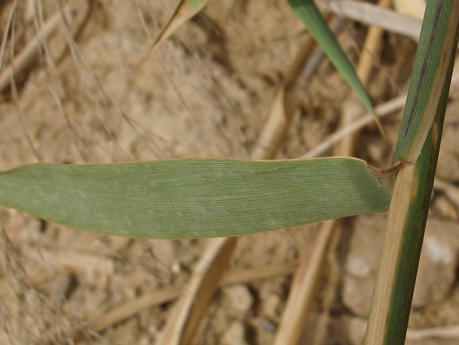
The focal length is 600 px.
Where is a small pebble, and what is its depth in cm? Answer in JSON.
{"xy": [236, 339], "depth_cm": 15.3}
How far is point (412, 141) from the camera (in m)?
0.091
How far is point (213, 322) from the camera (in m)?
0.155
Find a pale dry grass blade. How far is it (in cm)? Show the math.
Position in the image: (174, 293)
Edges: (91, 321), (294, 266)
Size in the image = sqrt((294 - 91)**2 + (321 - 266)**2) = 210 px
Real size ~ 5.3 cm
Distance = focal length * real size / size in the image = 600 * 5.3 / 210 = 15.1 cm
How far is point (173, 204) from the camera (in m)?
0.094
